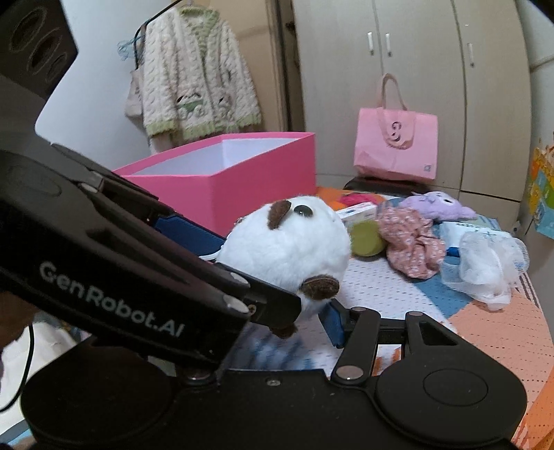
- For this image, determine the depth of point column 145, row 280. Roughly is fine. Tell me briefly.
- It's about 0.05 m away.
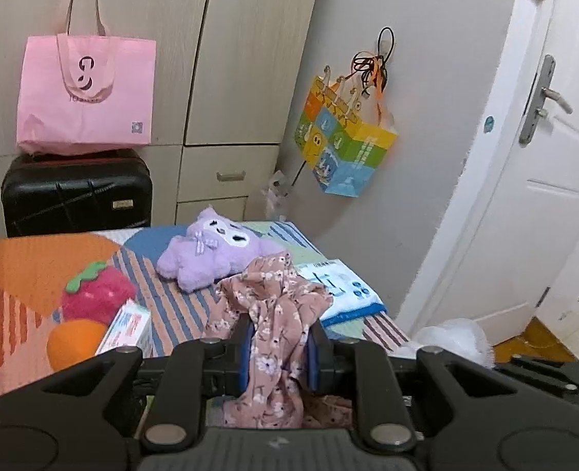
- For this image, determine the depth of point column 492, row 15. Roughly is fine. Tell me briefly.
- It's about 0.58 m away.
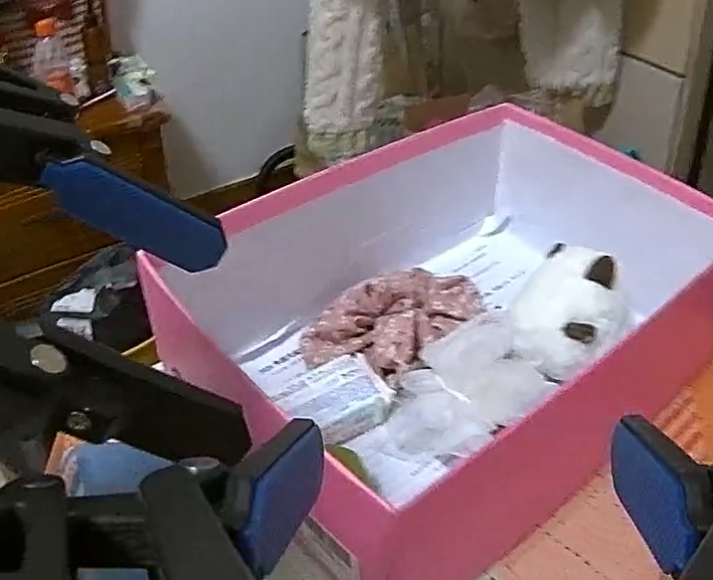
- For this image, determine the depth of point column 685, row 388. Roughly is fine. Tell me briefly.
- It's about 0.43 m away.
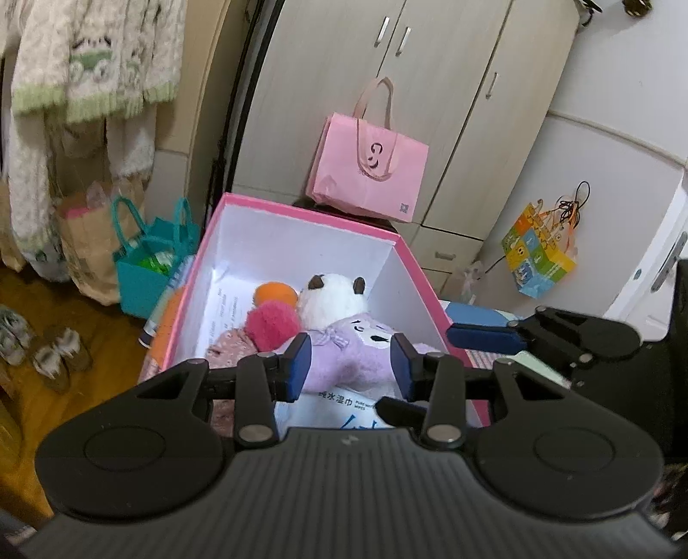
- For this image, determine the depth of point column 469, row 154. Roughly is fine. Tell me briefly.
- It's about 1.04 m away.
